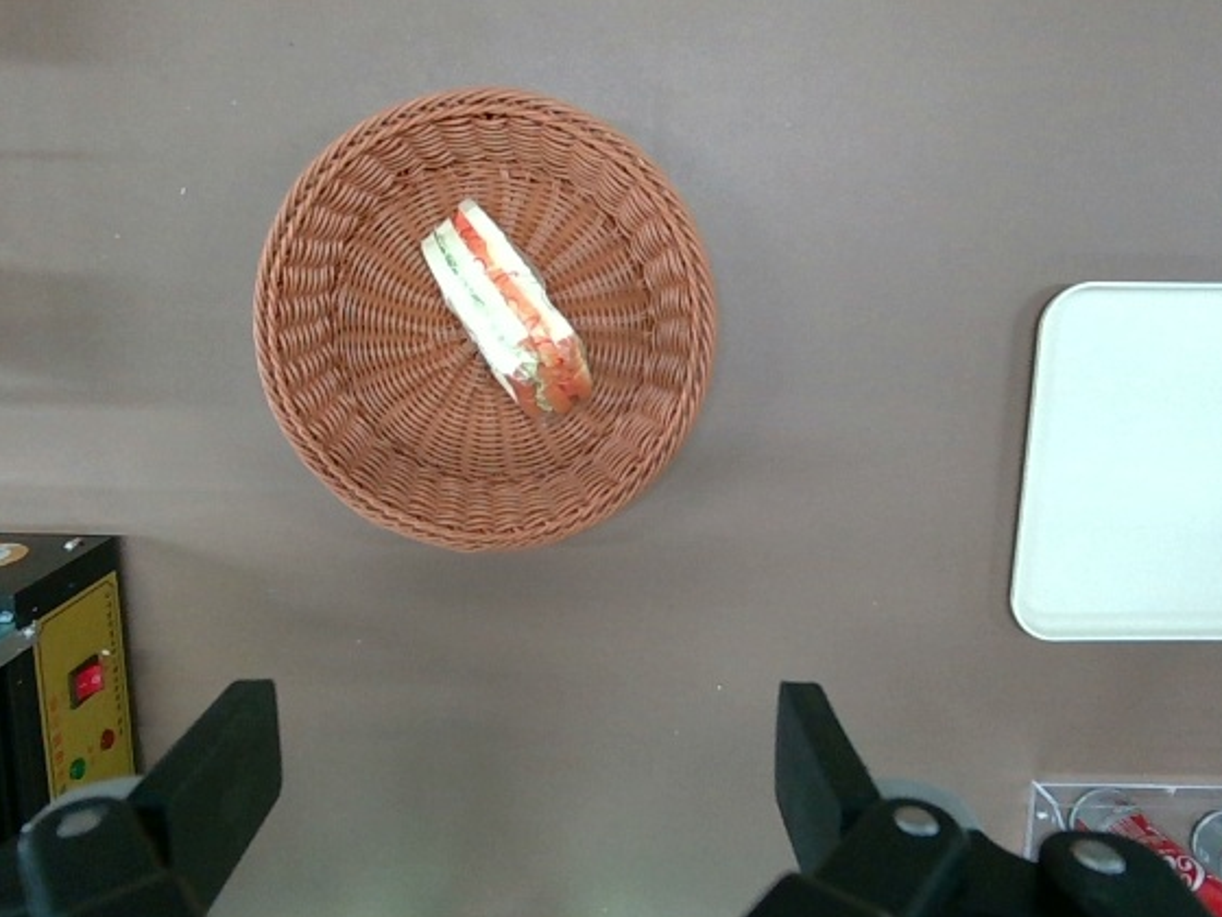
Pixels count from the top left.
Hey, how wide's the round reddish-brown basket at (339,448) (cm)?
Approx. 29.2 centimetres.
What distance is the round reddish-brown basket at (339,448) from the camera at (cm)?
Approx. 56.9 centimetres.
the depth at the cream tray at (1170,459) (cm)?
Approx. 61.0 centimetres.
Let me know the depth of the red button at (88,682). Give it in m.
Approx. 0.573 metres.
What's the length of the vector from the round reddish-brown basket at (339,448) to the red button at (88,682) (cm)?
Approx. 23.6 centimetres.
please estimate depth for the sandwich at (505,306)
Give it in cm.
Approx. 48.6 centimetres.
